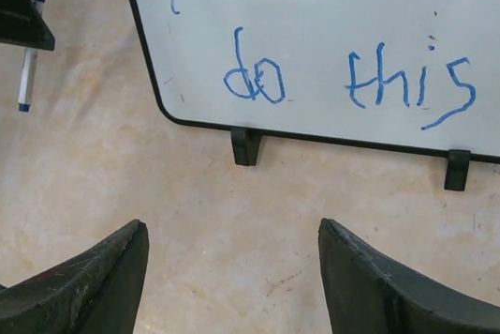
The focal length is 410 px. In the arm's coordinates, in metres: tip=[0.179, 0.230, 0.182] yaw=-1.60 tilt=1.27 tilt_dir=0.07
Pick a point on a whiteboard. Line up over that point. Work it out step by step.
Whiteboard: at (433, 49)
Where the gripper would land: (305, 283)
Gap right in the picture ≈ 0.096 m
Gap up in the picture ≈ 0.118 m
Picture right, in the arm's axes = (cos(yaw), sin(yaw)) = (cos(-1.60), sin(-1.60)) = (-0.029, -1.000)
Picture up, in the arm's axes = (-sin(yaw), cos(yaw)) = (1.000, -0.029)
Move = gap right × picture right + gap up × picture up = 0.096 × (-0.029, -1.000) + 0.118 × (1.000, -0.029) = (0.115, -0.099) m
Target = tip + move = (0.179, 0.230) + (0.115, -0.099) = (0.294, 0.131) m
Length of the move = √(0.115² + (-0.099)²) = 0.152 m
Already lined up (within 0.02 m)? 0.152 ≥ 0.02, so no
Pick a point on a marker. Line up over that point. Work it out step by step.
Marker: at (27, 58)
Where the gripper would land: (305, 283)
Gap right in the picture ≈ -0.230 m
Gap up in the picture ≈ 0.194 m
Picture right, in the arm's axes = (cos(yaw), sin(yaw)) = (cos(-1.60), sin(-1.60)) = (-0.029, -1.000)
Picture up, in the arm's axes = (-sin(yaw), cos(yaw)) = (1.000, -0.029)
Move = gap right × picture right + gap up × picture up = -0.230 × (-0.029, -1.000) + 0.194 × (1.000, -0.029) = (0.201, 0.224) m
Target = tip + move = (0.179, 0.230) + (0.201, 0.224) = (0.380, 0.454) m
Length of the move = √(0.201² + 0.224²) = 0.301 m
Already lined up (within 0.02 m)? 0.301 ≥ 0.02, so no
